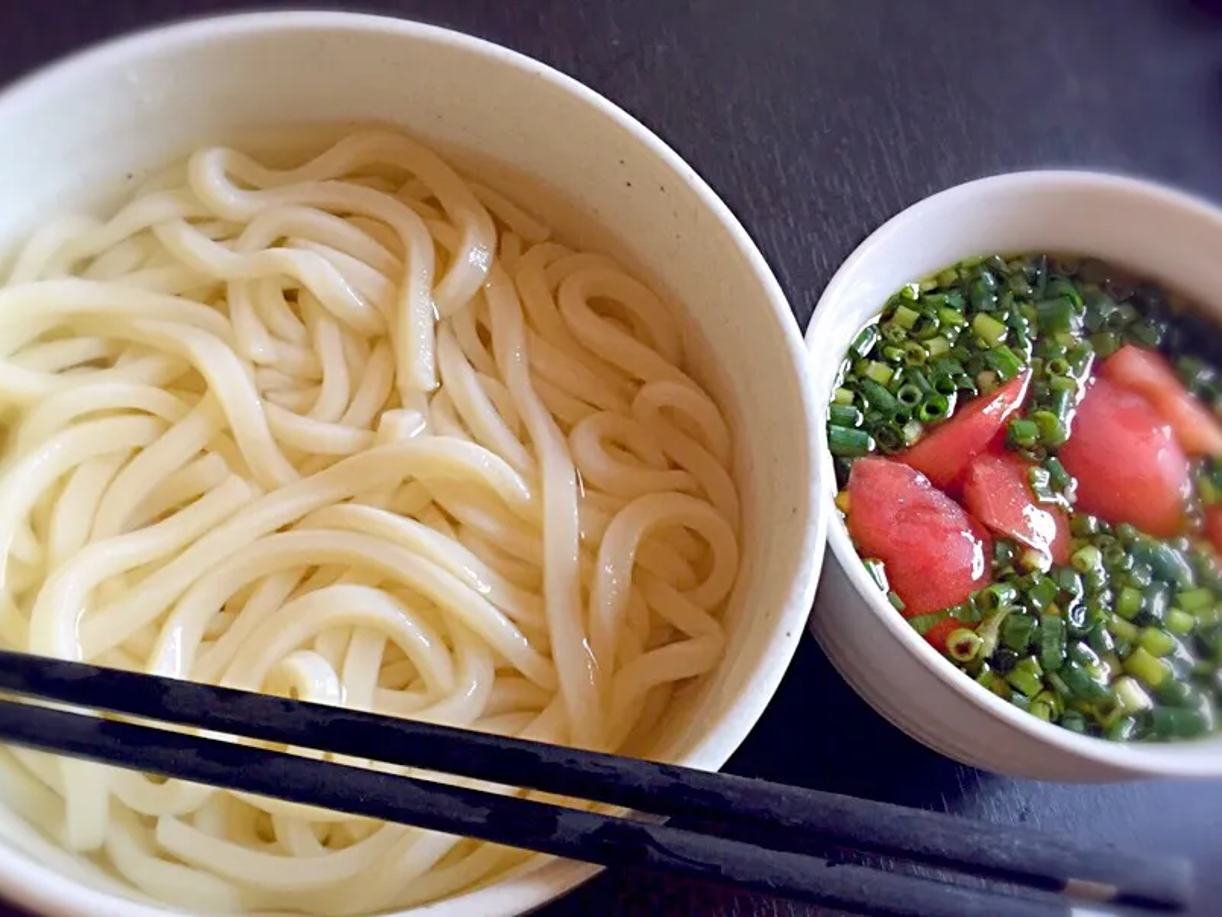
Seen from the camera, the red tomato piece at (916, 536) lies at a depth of 0.260 metres.
